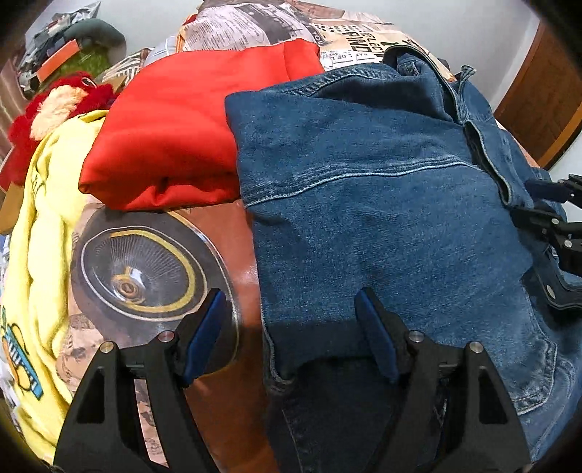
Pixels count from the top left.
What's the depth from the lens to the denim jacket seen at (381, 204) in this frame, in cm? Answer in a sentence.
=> The distance from the camera to the denim jacket seen at (381, 204) is 11.8 centimeters.
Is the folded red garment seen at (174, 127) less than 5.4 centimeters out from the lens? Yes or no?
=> no
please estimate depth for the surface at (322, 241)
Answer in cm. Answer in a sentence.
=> From the viewpoint of this photo, the surface at (322, 241) is 11.7 centimeters away.
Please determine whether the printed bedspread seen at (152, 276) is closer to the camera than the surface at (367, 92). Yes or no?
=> yes
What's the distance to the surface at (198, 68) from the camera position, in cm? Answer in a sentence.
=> From the lens, the surface at (198, 68) is about 17.1 centimeters away.
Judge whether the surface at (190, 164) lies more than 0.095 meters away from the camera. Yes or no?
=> yes
